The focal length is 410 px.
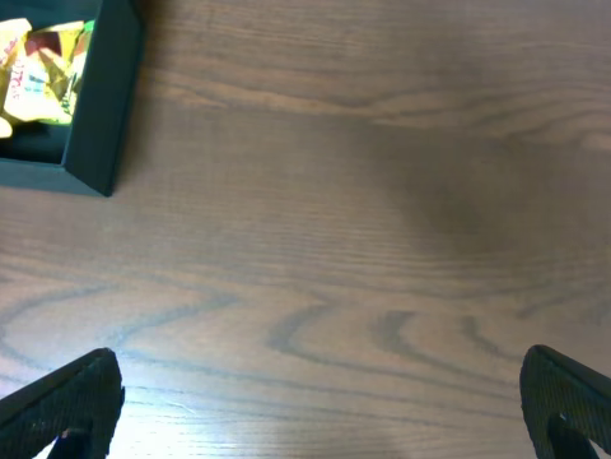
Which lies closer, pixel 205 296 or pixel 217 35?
pixel 205 296

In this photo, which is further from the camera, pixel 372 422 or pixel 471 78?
pixel 471 78

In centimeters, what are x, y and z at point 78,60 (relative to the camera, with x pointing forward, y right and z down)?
(36.8, -20.1, -15.0)

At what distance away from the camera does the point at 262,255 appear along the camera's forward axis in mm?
373

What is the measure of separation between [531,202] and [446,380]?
0.634 ft

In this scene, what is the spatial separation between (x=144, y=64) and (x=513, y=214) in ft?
1.274

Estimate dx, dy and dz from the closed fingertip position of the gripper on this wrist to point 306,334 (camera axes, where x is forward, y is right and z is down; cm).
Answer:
(26.7, -0.1, 5.7)

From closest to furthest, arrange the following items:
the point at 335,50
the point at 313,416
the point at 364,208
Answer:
the point at 313,416 < the point at 364,208 < the point at 335,50

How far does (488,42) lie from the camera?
17.18 inches

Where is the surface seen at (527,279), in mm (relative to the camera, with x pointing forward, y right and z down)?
(387, 212, 48)

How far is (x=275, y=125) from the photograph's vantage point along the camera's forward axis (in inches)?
15.69

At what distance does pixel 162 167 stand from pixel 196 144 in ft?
0.124

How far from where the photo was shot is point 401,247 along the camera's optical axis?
1.259ft

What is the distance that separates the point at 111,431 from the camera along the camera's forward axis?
0.095 metres

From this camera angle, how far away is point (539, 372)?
0.085 metres

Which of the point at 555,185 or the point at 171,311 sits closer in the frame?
the point at 171,311

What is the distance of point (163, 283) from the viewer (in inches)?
14.24

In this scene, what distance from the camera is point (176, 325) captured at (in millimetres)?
355

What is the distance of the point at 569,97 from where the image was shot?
1.412ft

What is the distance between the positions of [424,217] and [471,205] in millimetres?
50

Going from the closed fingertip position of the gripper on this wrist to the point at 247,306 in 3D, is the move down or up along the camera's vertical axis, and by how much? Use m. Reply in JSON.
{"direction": "down", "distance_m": 0.033}

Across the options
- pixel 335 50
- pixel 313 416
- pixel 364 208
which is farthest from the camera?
pixel 335 50

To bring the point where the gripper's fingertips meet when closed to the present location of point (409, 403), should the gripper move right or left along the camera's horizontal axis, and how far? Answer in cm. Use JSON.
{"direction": "right", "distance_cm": 8.9}

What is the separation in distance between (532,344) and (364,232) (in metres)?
0.186

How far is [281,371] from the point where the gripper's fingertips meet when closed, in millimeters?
274

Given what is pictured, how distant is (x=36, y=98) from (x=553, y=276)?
48.8cm

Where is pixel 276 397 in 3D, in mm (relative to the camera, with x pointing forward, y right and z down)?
(350, -24, 142)
